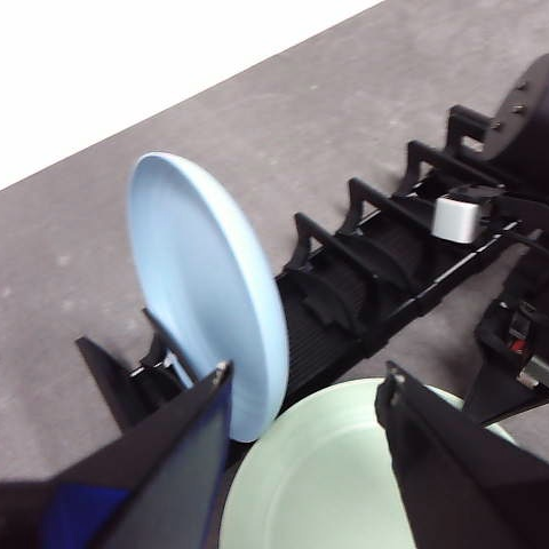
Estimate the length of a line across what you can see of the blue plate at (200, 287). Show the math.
Physical size ≈ 19.1 cm
Edges: (147, 154), (270, 423)
Size in the image = √((270 - 147)² + (423 - 154)²) = 296 px
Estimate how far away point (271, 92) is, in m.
0.749
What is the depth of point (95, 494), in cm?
6.4
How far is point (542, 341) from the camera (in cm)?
29.4
